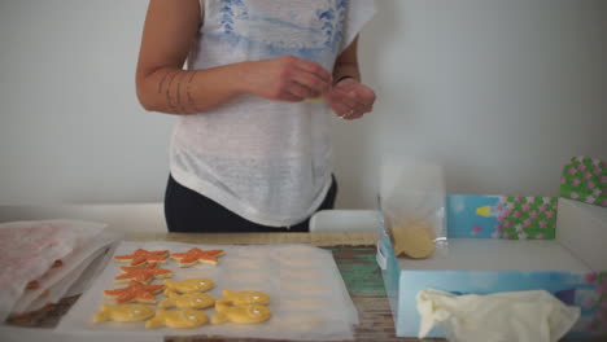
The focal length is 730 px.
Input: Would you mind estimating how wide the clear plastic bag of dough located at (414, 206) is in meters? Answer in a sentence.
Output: The true width of the clear plastic bag of dough located at (414, 206) is 0.101 meters.
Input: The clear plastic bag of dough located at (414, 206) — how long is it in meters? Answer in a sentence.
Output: Along its longest axis, the clear plastic bag of dough located at (414, 206) measures 0.163 meters.
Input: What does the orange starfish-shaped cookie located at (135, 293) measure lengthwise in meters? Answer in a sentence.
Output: The true length of the orange starfish-shaped cookie located at (135, 293), not its pixel size, is 0.077 meters.
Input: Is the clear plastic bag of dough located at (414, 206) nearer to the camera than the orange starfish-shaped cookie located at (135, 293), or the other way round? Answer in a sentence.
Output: Between the clear plastic bag of dough located at (414, 206) and the orange starfish-shaped cookie located at (135, 293), the nearer to the camera turns out to be the orange starfish-shaped cookie.
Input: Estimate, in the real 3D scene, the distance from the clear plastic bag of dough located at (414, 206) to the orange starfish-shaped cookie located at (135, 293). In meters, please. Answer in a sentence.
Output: The real-world distance between the clear plastic bag of dough located at (414, 206) and the orange starfish-shaped cookie located at (135, 293) is approximately 0.453 meters.
